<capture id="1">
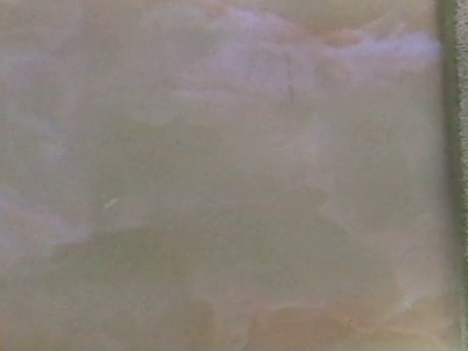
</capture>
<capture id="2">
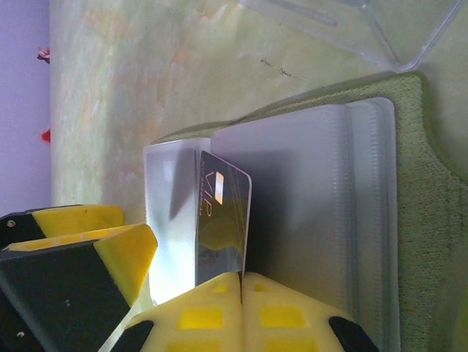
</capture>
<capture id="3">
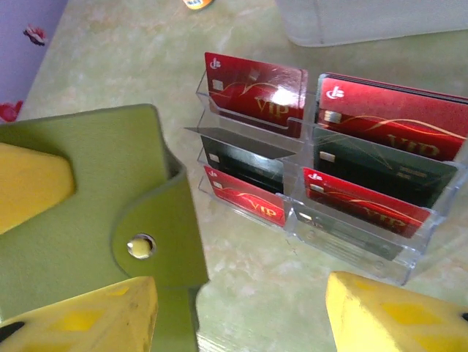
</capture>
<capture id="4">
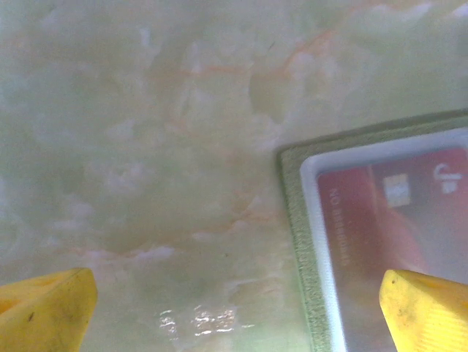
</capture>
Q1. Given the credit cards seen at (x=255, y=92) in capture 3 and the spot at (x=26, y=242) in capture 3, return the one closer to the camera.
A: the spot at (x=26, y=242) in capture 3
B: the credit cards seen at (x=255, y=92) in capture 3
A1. A

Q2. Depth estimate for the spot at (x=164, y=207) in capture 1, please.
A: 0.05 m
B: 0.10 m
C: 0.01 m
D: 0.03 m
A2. B

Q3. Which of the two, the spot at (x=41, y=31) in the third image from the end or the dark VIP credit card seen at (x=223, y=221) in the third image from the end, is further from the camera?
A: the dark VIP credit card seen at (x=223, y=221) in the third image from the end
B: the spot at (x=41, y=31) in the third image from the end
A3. B

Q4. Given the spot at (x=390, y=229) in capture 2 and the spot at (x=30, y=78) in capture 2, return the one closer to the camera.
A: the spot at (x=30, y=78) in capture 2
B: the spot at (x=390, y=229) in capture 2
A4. B

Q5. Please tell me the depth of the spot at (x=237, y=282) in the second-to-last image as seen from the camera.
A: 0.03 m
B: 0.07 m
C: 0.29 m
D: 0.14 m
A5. C

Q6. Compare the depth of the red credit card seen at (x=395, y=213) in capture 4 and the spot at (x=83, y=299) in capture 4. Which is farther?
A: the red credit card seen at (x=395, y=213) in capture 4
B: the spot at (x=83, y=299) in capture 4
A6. A

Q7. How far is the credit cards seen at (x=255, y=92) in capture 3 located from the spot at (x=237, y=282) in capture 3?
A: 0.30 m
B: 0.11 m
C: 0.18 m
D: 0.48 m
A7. C

